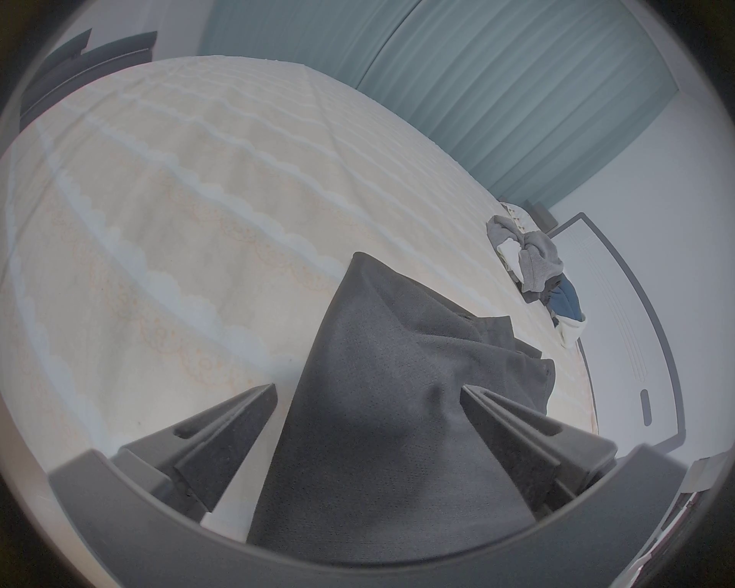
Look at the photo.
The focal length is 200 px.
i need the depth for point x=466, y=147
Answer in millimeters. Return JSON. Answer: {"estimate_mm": 1098}
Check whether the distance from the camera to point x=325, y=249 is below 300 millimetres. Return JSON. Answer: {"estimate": true}
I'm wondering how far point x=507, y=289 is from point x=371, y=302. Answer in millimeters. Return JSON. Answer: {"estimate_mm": 331}
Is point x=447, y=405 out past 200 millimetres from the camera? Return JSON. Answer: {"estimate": false}
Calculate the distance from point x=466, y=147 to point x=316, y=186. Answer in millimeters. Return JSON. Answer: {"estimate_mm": 1499}
